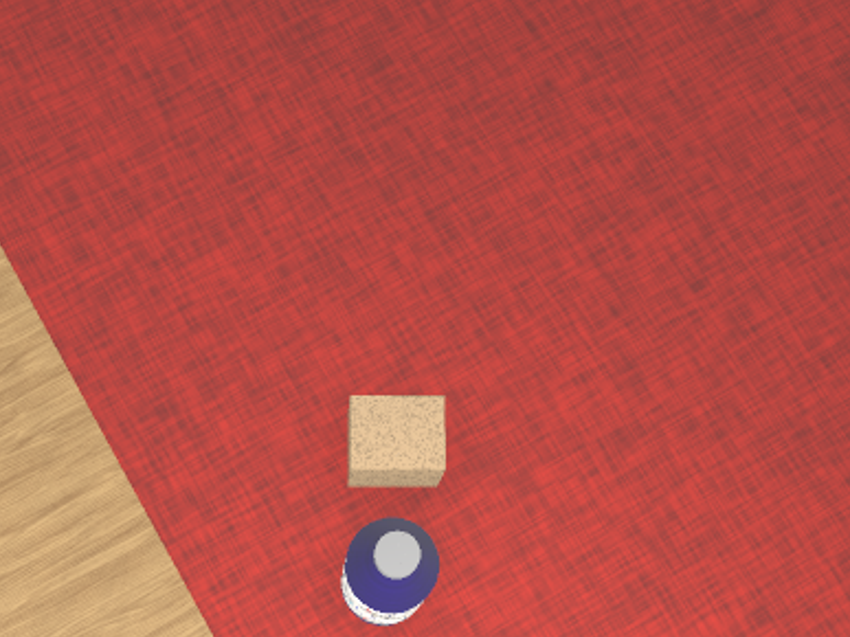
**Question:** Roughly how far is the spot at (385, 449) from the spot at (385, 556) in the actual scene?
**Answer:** Around 149mm

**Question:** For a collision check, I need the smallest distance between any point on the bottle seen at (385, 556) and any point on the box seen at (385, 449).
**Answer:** Around 44mm

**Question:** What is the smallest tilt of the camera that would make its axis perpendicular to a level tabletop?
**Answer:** Around 17 deg

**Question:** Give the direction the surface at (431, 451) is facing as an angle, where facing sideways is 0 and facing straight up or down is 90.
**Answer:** Around 90 deg

